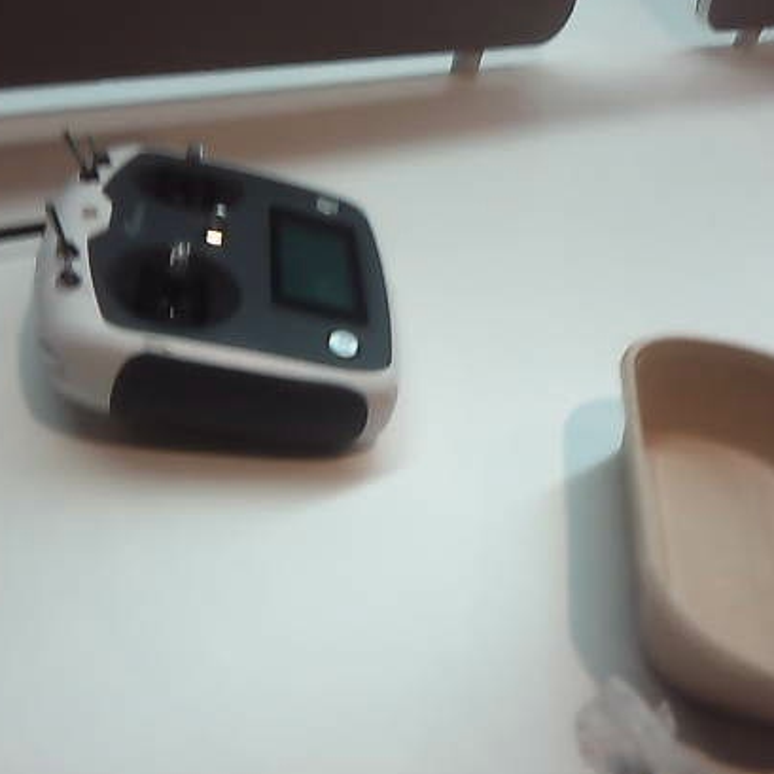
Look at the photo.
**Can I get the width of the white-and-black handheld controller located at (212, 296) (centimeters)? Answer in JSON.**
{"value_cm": 14.8}

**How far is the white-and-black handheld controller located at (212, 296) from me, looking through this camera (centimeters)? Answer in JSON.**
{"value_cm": 34.9}

